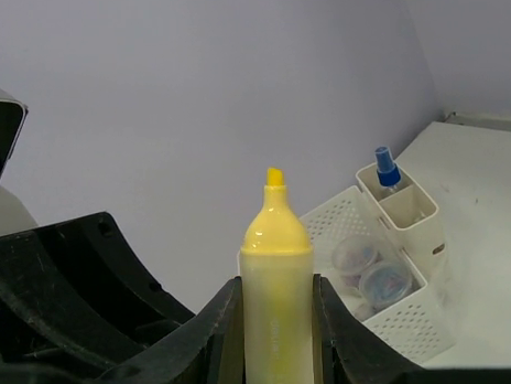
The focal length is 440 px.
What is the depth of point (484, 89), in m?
0.667
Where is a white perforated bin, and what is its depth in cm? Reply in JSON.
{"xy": [410, 324], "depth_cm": 41.0}
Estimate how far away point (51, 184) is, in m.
0.476
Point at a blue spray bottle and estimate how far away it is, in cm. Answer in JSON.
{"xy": [386, 171], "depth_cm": 44.8}
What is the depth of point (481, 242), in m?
0.516
